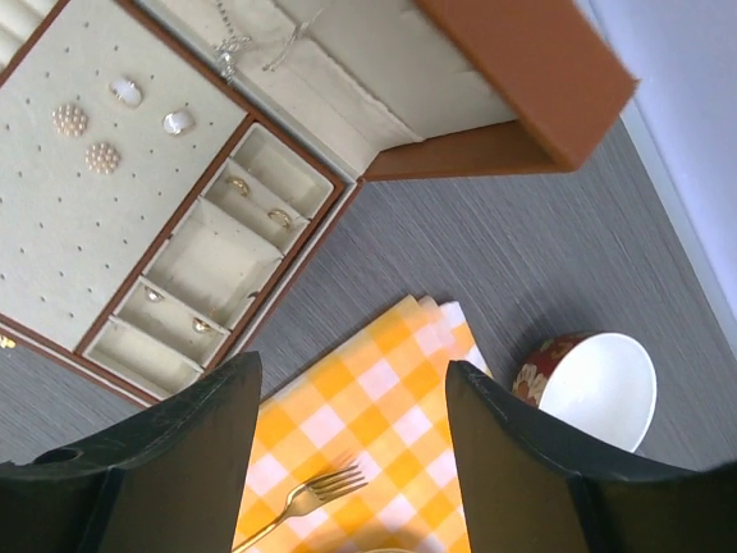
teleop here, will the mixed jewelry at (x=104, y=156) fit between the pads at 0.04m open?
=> yes
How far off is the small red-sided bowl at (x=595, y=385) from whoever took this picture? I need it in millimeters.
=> I'd say 415mm.
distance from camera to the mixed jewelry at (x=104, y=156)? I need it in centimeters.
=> 22.9cm, roughly.
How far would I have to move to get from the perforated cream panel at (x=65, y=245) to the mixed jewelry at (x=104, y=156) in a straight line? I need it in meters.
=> Best guess: 0.044m.
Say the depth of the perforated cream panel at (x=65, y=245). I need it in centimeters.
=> 23.0cm from the camera.
